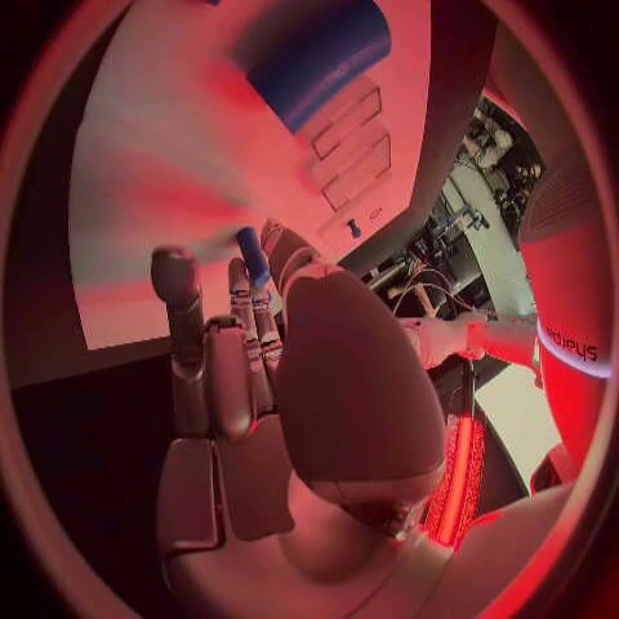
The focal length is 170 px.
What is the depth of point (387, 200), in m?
0.229
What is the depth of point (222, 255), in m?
0.149
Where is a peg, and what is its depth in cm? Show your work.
Position in the image: (252, 255)
Opposite edges: (244, 229), (263, 285)
Size in the image = sqrt((263 - 244)^2 + (285 - 229)^2) = 59 px
Physical size: about 4.1 cm
Depth = focal length * physical size / size in the image = 170 * 4.1 / 59 = 11.8 cm
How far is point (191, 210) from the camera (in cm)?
9.4
